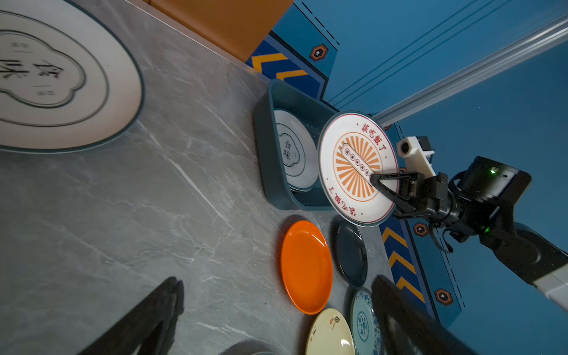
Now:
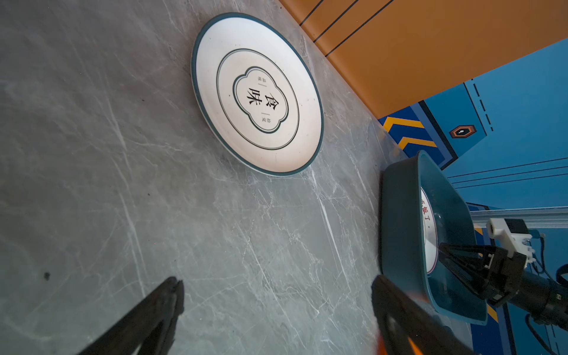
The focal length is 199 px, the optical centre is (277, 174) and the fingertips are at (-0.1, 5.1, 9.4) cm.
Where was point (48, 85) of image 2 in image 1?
out of view
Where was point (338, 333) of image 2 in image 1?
[224, 267]
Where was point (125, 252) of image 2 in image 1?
out of view
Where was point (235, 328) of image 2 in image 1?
[70, 315]
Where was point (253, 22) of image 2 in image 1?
out of view
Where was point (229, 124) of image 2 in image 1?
out of view
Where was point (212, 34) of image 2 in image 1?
out of view
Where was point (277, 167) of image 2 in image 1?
[76, 142]
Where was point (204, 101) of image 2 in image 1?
out of view
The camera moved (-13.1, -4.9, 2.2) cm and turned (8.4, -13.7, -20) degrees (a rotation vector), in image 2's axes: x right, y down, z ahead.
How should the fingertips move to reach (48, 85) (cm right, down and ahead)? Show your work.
In image 1: out of view, so can't triangulate
Estimated depth ~ 13.3 cm
Right of the camera ~ -15.3 cm
Down from the camera ~ -5.6 cm
Offset = (right, down, depth) - fingertips = (-15.3, -5.6, 13.3) - (-0.1, 5.1, 9.4) = (-15.2, -10.7, 3.9) cm
Between the fingers? no
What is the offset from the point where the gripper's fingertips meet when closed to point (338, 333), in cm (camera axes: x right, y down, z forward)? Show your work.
In image 1: (224, 267)
Lens distortion: small
Without the rotation = (224, 267) rotated by (-8.4, 13.7, 20) degrees = (236, 282)
Shift in x = 236 - 338 = -102 px
Pixels from centre = 236 - 277 = -41 px
Depth = (focal length * move right - pixels from centre * move ahead) / shift = (199 * (-13.1) - (-41) * 2.2) / (-102) = (-2606.9 - (-90.2)) / (-102) = -2516.7 / (-102) = 24.7 cm
Right of the camera ~ 7.6 cm
Down from the camera ~ 18.5 cm
Offset = (right, down, depth) - fingertips = (7.6, 18.5, 24.7) - (-0.1, 5.1, 9.4) = (7.7, 13.4, 15.3) cm
Between the fingers? no
